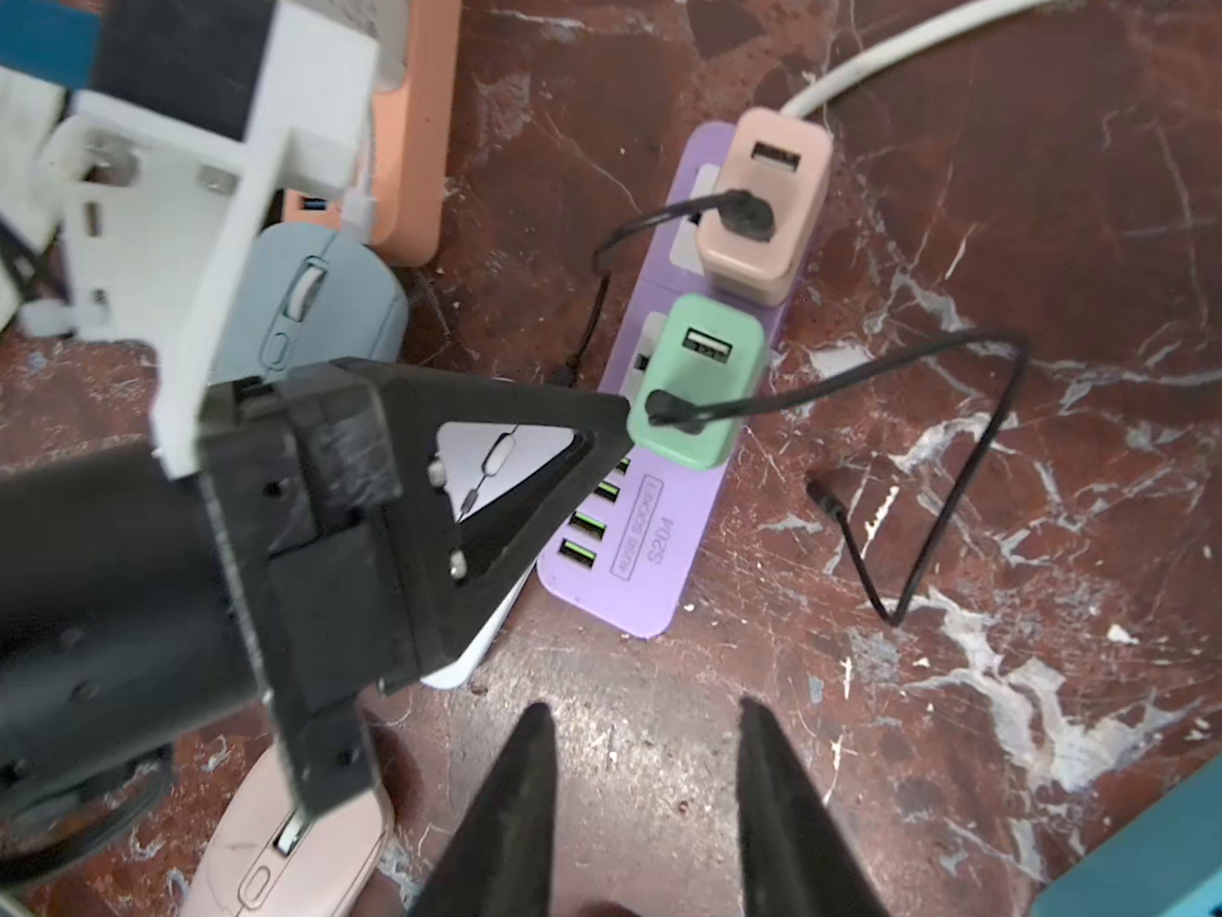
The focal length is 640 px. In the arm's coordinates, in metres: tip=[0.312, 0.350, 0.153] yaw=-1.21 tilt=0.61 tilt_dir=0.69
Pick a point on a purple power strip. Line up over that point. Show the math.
Purple power strip: at (659, 513)
Spot straight below the gripper: (731, 559)
Gap right in the picture ≈ -0.020 m
Gap up in the picture ≈ 0.018 m
Picture right, in the arm's axes = (cos(yaw), sin(yaw)) = (cos(-1.21), sin(-1.21)) = (0.353, -0.936)
Picture up, in the arm's axes = (-sin(yaw), cos(yaw)) = (0.936, 0.353)
Move = gap right × picture right + gap up × picture up = -0.020 × (0.353, -0.936) + 0.018 × (0.936, 0.353) = (0.010, 0.025) m
Target = tip + move = (0.312, 0.350) + (0.010, 0.025) = (0.322, 0.375) m
Length of the move = √(0.010² + 0.025²) = 0.027 m
Already lined up (within 0.02 m)? 0.027 ≥ 0.02, so no
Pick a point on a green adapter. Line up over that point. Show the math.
Green adapter: at (704, 366)
Spot straight below the gripper: (731, 559)
Gap right in the picture ≈ 0.000 m
Gap up in the picture ≈ 0.058 m
Picture right, in the arm's axes = (cos(yaw), sin(yaw)) = (cos(-1.21), sin(-1.21)) = (0.353, -0.936)
Picture up, in the arm's axes = (-sin(yaw), cos(yaw)) = (0.936, 0.353)
Move = gap right × picture right + gap up × picture up = 0.000 × (0.353, -0.936) + 0.058 × (0.936, 0.353) = (0.054, 0.020) m
Target = tip + move = (0.312, 0.350) + (0.054, 0.020) = (0.366, 0.370) m
Length of the move = √(0.054² + 0.020²) = 0.058 m
Already lined up (within 0.02 m)? 0.058 ≥ 0.02, so no
